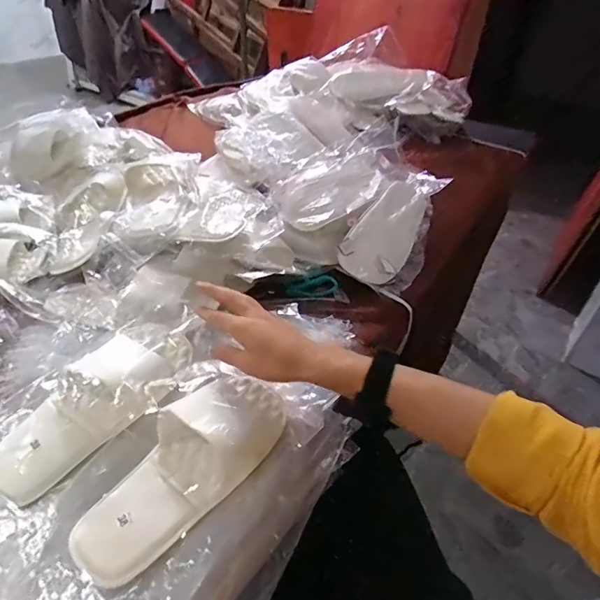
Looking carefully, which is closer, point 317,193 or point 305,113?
point 317,193

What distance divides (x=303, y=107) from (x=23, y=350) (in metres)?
0.830

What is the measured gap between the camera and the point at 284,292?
2.094ft

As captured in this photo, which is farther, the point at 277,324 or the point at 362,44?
the point at 362,44

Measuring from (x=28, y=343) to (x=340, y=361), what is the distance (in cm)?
39.1

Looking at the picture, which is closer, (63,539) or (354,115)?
(63,539)

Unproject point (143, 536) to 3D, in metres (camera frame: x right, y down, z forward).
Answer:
(-0.133, 0.201, 0.367)

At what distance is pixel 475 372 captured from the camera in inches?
70.09

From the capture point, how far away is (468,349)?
1.752 metres

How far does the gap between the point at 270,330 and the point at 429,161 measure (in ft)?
2.978

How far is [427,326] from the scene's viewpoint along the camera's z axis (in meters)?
1.460

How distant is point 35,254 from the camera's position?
0.588 metres

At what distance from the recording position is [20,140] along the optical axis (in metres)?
0.743

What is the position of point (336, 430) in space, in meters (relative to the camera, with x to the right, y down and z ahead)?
(0.040, 0.144, 0.477)

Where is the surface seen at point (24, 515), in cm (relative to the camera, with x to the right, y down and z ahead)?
(-24.1, 18.9, 37.9)

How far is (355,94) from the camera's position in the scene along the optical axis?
3.730ft

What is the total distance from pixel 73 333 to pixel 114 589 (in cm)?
30.1

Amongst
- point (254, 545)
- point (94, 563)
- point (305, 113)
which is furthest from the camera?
point (305, 113)

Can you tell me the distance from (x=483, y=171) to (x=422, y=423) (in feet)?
3.211

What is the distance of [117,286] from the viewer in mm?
552

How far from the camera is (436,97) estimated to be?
3.590ft

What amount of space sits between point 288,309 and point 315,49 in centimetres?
233.6

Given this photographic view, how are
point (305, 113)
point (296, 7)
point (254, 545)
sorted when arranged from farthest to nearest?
point (296, 7) > point (305, 113) > point (254, 545)
